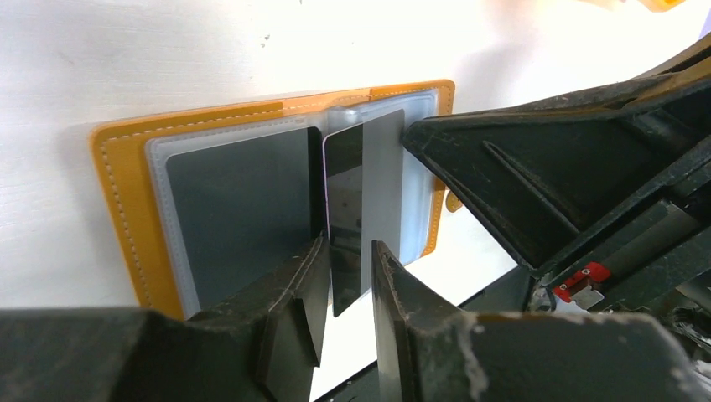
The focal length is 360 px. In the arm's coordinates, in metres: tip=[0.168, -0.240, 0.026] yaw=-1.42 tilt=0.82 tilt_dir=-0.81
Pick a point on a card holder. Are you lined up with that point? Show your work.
Card holder: at (121, 138)
Going straight down, the gripper lands at: (332, 234)
Offset right in the image ≈ -0.066 m
Offset up in the image ≈ 0.053 m
Image right, in the arm's axes = (cos(yaw), sin(yaw)) = (cos(-1.42), sin(-1.42)) = (0.150, -0.989)
Image up, in the arm's axes = (-sin(yaw), cos(yaw)) = (0.989, 0.150)
Move = offset right × image right + offset up × image up = -0.066 × (0.150, -0.989) + 0.053 × (0.989, 0.150) = (0.043, 0.073) m
New position = tip + move = (0.168, -0.240) + (0.043, 0.073) = (0.211, -0.167) m
Distance to move = √(0.043² + 0.073²) = 0.085 m
Lined up (within 0.02 m)? 0.085 ≥ 0.02, so no
